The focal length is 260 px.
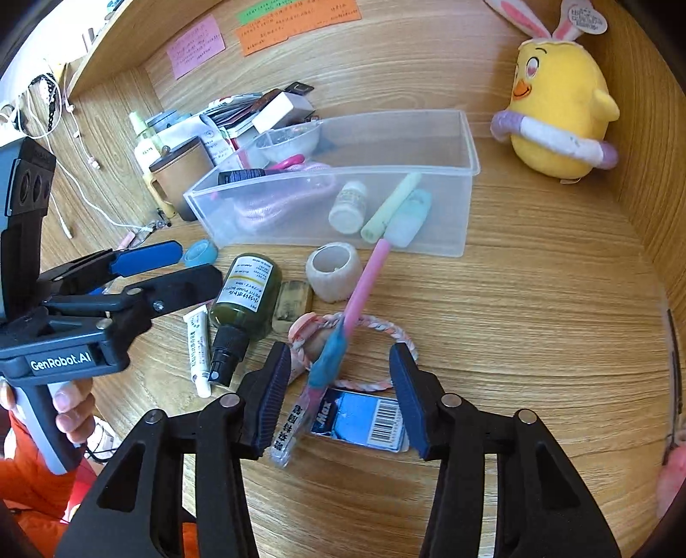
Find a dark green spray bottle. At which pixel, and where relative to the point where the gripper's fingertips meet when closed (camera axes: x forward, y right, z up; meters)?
[245, 296], offset (0.031, -0.060, 0.029)

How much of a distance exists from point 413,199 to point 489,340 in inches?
3.89

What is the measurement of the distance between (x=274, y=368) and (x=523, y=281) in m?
0.168

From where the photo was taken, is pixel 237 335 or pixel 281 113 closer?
pixel 237 335

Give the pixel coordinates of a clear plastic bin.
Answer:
(467, 142)

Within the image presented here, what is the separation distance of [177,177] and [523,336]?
1.389 ft

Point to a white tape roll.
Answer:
(335, 271)

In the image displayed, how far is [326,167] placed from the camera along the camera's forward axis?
27.6 centimetres

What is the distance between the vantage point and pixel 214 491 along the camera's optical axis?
0.042 m

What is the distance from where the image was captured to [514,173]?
0.242m

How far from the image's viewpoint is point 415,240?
18.7 cm

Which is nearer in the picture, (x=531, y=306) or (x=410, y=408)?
(x=410, y=408)

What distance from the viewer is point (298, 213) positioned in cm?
20.4

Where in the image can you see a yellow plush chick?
[558, 112]

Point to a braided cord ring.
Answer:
[387, 328]

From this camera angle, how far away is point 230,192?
204 mm

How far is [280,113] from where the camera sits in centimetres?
32.2

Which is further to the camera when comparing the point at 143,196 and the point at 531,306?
the point at 143,196

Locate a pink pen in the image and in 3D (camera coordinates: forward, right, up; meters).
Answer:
(365, 283), at (0.152, 0.015, 0.001)

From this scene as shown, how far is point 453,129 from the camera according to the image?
0.759ft

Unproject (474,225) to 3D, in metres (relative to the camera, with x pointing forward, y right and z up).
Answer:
(0.202, 0.117, 0.051)

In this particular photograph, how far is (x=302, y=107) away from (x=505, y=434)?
1.428 feet

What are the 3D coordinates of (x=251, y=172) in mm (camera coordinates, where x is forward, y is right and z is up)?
(222, -80, 104)
